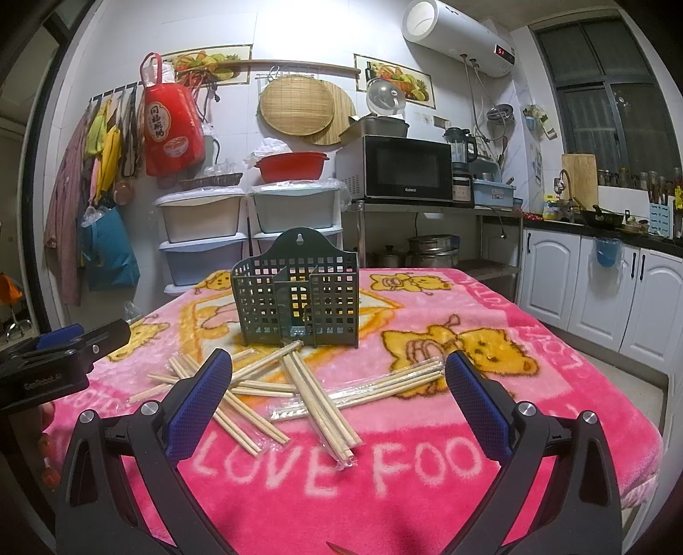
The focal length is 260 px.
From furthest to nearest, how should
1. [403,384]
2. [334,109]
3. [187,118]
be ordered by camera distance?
[334,109] → [187,118] → [403,384]

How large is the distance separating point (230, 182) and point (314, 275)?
748 millimetres

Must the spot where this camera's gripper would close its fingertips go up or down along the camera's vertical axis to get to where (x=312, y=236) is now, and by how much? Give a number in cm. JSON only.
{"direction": "up", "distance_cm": 10.3}

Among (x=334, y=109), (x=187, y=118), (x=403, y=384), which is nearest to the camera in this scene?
(x=403, y=384)

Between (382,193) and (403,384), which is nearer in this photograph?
(403,384)

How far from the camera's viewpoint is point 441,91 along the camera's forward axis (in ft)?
4.49

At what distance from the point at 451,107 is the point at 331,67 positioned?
2.946 feet

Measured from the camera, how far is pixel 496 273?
1.32 meters

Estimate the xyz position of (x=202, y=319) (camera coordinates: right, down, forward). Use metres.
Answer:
(-0.267, 0.076, 0.460)

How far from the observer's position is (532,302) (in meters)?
1.36

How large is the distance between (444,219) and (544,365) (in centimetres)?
147.0

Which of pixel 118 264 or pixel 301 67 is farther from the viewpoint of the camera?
pixel 301 67

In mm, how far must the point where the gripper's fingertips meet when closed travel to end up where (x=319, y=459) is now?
115

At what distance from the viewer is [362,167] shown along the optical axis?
3.153 ft

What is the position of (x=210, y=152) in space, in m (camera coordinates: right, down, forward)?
(-0.590, -0.587, 0.994)

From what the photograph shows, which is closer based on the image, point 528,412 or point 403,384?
point 528,412

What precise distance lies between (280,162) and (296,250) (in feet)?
2.08

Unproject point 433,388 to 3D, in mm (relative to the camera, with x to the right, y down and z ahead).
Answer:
(101, 116, 252)

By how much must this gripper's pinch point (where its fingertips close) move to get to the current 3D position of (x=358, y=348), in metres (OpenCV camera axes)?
(0.026, 0.057, 0.224)

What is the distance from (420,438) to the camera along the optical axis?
7.35 inches

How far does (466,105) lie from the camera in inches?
57.39

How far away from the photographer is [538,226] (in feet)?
4.07

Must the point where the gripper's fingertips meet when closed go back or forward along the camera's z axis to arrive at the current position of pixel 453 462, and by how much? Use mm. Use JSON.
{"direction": "forward", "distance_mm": 25}

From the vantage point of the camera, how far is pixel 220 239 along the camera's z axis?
851 millimetres

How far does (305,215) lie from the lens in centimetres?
91.6

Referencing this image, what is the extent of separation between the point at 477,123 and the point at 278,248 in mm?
1958

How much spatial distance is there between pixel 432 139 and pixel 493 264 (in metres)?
0.90
